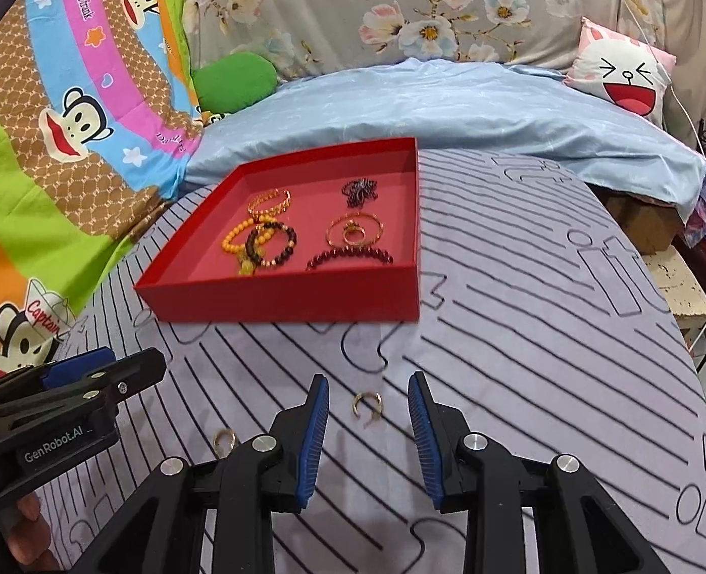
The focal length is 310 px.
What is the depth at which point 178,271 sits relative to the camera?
28.8 centimetres

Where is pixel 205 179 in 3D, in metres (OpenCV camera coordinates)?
(-0.305, -0.225, 0.569)

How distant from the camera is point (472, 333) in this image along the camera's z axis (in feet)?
0.624

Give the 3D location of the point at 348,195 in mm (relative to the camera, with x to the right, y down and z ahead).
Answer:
(-6, -106, 354)

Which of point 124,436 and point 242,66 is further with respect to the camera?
point 242,66

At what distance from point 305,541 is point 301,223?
0.951 feet

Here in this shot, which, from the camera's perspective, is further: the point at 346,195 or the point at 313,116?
the point at 313,116

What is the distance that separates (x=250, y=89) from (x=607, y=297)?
4.081 feet

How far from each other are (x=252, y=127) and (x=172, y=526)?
2.522 ft

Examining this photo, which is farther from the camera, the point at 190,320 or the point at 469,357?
the point at 190,320

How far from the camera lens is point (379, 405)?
0.170 metres

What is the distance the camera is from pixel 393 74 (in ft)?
2.818

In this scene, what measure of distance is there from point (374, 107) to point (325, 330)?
1.698ft

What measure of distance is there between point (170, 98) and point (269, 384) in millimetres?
902

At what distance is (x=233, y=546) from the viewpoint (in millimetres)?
42

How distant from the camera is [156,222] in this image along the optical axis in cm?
51.9

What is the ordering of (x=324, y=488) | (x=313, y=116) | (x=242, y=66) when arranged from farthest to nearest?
1. (x=242, y=66)
2. (x=313, y=116)
3. (x=324, y=488)

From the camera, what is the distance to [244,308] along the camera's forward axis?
0.733 ft

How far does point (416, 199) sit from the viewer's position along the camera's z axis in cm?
22.1

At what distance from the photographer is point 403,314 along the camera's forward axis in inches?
7.95

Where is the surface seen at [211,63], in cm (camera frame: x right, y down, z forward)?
(-57.4, -90.2, 92.4)

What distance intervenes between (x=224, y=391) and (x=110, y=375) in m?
0.102

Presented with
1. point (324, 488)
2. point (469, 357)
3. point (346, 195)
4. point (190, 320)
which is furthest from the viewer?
point (346, 195)
